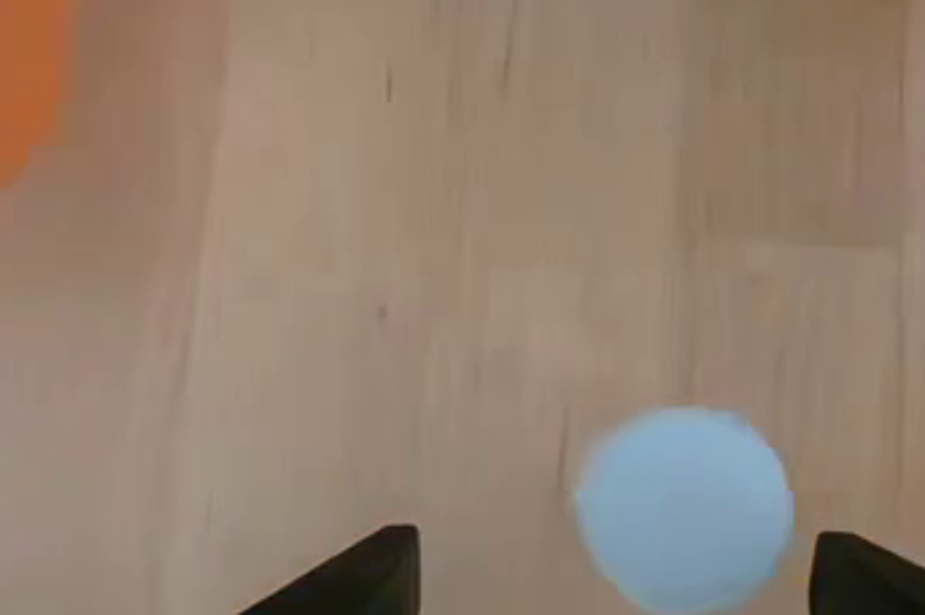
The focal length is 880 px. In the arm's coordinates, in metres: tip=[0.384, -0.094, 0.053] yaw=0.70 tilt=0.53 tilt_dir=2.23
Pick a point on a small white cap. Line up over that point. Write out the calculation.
Small white cap: at (686, 513)
Spot straight below the gripper: (619, 575)
Offset right in the picture ≈ 0.007 m
Offset up in the picture ≈ 0.007 m
Picture right, in the arm's axes = (cos(yaw), sin(yaw)) = (cos(0.70), sin(0.70)) = (0.765, 0.644)
Picture up, in the arm's axes = (-sin(yaw), cos(yaw)) = (-0.644, 0.765)
Move = offset right × picture right + offset up × picture up = 0.007 × (0.765, 0.644) + 0.007 × (-0.644, 0.765) = (0.001, 0.010) m
Target = tip + move = (0.384, -0.094) + (0.001, 0.010) = (0.385, -0.084) m
Distance to move = √(0.001² + 0.010²) = 0.010 m
Lined up before moving (within 0.02 m)? 0.010 < 0.02, so yes
